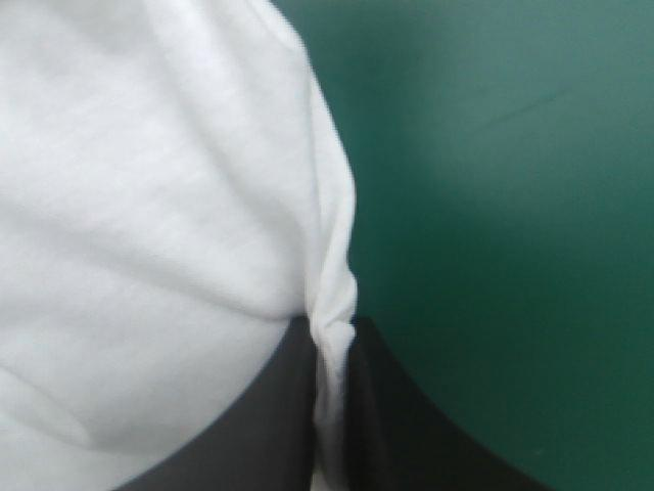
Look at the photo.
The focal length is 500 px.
Find the distance between point (83, 300) and point (509, 72). In centimetres, please. Round it. 10 centimeters.
What's the distance to point (585, 425) from the camera position? In centimetres, please. Round it. 12 centimeters.
Is point (369, 407) more distant from the camera than 20 centimeters? No.
Tell me the distance from the viewpoint to point (216, 80). In centimetres, please. Round it. 10 centimeters.
How distant is point (369, 407) from point (216, 80)? In centimetres, please. Round it. 6 centimeters.
Estimate how far from the lens point (509, 72) is. In centimetres, please. Round it. 9 centimeters.
Please report the distance between the lens and point (352, 476). In centimetres, please. Round it. 10 centimeters.
